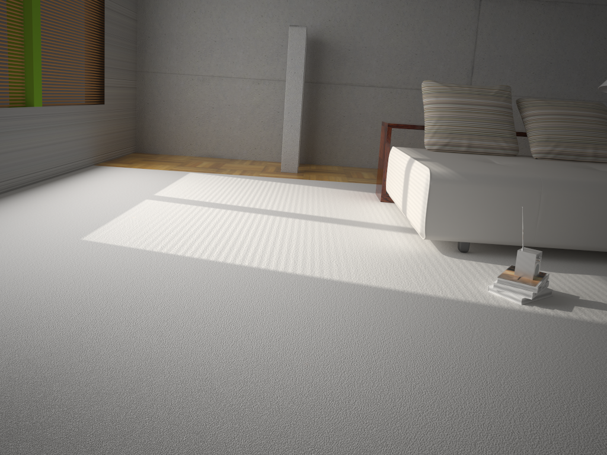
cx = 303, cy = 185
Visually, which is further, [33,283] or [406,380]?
[33,283]

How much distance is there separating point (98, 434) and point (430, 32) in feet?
21.2

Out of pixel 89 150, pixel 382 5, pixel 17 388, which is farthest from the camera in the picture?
pixel 382 5

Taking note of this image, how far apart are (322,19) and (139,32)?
7.95 ft

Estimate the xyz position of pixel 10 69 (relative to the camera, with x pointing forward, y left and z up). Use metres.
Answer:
(4.22, 2.36, 0.93)

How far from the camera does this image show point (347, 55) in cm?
690

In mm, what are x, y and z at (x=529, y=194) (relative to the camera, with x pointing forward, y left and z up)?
(3128, -1346, -50)

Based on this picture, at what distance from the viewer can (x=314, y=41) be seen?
6.88 m

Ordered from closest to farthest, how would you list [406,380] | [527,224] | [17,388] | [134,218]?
[17,388] → [406,380] → [527,224] → [134,218]

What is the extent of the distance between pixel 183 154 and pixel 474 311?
5.46 m

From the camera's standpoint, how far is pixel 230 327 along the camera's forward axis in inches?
79.9

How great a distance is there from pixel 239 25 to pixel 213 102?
3.50 feet

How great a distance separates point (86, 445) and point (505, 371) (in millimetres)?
1353

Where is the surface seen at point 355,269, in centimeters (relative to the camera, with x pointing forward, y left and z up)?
(283, -28, -45)

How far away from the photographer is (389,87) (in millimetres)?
6956

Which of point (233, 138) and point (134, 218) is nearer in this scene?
point (134, 218)

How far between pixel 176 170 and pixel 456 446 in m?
4.84

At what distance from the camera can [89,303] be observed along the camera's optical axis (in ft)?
7.13

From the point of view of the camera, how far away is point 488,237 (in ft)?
10.4

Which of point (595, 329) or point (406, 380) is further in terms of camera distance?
point (595, 329)

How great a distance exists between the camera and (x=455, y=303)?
7.98 ft

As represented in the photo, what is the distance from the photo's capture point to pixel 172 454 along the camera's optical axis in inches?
51.6

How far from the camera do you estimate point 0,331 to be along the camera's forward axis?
1.88 m
